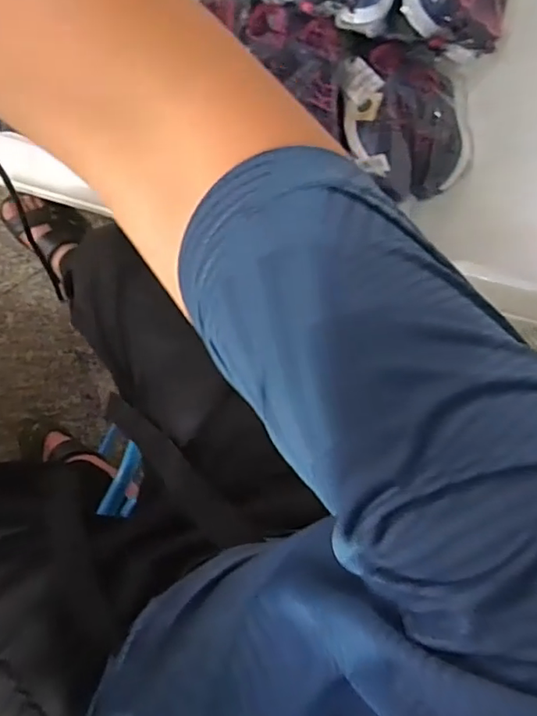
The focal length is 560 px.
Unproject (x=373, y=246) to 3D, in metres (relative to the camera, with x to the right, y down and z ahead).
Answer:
(0.031, -0.035, 0.171)

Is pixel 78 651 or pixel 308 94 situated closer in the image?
pixel 78 651

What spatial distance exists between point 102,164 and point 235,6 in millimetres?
747

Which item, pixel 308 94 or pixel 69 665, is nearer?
pixel 69 665

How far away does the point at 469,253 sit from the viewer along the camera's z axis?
899 millimetres

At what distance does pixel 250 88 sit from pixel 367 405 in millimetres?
110

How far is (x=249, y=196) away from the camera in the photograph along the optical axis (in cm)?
17.2

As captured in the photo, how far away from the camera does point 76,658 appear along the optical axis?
0.495 metres

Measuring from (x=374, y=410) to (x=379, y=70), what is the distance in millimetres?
831

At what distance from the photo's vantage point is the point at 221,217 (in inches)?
6.90

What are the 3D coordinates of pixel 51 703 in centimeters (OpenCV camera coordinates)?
(-18.9, 29.5, 50.1)

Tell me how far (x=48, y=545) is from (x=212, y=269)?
0.431 meters

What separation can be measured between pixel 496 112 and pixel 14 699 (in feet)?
3.048

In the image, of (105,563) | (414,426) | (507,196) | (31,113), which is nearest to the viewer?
(414,426)

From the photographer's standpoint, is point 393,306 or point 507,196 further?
point 507,196

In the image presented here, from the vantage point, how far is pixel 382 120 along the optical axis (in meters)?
0.846

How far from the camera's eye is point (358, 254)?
0.552 feet

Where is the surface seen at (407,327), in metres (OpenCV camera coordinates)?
(0.038, -0.009, 0.164)

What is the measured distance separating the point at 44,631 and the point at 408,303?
0.486 m

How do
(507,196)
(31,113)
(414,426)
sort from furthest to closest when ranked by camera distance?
1. (507,196)
2. (31,113)
3. (414,426)

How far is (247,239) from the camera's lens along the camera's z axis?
0.170 m

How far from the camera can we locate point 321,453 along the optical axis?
17.3 cm

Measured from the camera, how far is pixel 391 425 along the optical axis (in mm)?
160
